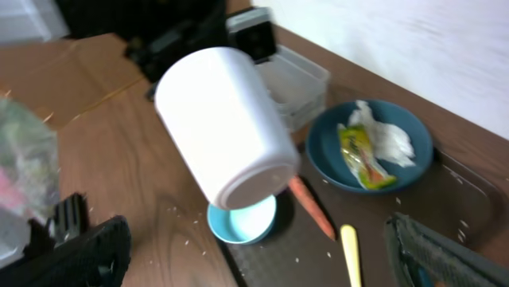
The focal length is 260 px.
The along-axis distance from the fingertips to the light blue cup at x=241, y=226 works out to 290 millimeters.
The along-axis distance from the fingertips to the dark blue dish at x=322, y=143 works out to 389 millimeters.
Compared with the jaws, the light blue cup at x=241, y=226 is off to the left.
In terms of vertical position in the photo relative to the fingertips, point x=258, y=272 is further down.
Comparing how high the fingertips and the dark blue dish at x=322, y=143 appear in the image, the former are lower.
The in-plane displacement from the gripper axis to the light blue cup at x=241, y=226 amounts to 21 millimeters to the left and 260 millimeters down.
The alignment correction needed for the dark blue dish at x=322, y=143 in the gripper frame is 135 millimeters to the right and 140 millimeters down.
